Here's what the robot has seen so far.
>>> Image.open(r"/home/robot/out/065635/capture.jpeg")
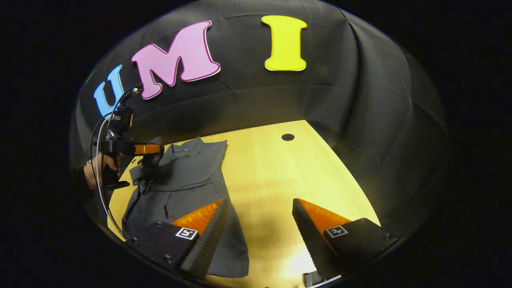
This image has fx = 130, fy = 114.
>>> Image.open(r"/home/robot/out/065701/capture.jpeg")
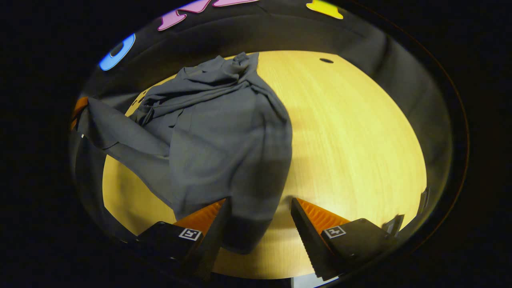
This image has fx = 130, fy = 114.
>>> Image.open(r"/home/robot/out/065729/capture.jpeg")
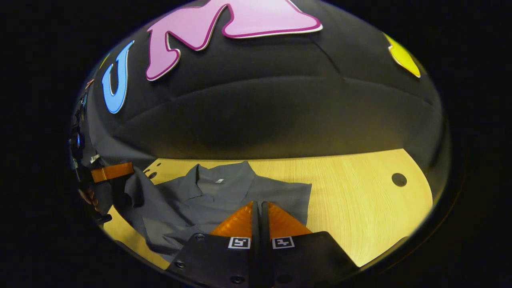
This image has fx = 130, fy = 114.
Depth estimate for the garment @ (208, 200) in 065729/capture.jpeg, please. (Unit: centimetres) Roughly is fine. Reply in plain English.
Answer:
Roughly 26 cm.
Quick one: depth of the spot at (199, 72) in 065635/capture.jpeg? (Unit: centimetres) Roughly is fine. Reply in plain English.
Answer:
Maybe 35 cm.
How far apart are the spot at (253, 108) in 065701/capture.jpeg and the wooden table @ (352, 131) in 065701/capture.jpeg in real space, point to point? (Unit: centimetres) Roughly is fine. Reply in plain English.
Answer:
Best guess: 18 cm.
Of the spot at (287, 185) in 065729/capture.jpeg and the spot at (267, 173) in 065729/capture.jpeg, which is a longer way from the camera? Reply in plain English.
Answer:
The spot at (267, 173) in 065729/capture.jpeg lies farther out.
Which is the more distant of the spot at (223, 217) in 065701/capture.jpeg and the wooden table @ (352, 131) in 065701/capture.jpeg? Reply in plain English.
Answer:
My answer is the wooden table @ (352, 131) in 065701/capture.jpeg.
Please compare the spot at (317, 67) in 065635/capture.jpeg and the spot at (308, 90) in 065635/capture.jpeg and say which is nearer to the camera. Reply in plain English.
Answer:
Should be the spot at (317, 67) in 065635/capture.jpeg.
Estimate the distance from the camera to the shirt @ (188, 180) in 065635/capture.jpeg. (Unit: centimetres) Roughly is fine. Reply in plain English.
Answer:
38 cm, roughly.
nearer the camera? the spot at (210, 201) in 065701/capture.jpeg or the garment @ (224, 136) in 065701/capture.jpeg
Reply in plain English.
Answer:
The spot at (210, 201) in 065701/capture.jpeg is nearer the lens.
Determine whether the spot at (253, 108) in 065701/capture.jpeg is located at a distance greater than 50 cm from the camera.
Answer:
Nope
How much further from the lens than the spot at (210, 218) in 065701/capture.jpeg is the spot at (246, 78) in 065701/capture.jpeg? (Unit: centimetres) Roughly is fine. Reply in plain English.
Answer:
It's 16 cm deeper.
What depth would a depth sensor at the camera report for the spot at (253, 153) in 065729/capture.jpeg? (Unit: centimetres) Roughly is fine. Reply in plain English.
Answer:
It's roughly 35 cm from the lens.
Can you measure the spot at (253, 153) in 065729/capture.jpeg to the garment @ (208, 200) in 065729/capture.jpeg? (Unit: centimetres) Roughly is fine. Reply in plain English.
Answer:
The distance is about 18 cm.
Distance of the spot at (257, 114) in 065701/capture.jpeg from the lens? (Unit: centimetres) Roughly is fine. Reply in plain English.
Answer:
21 cm, roughly.
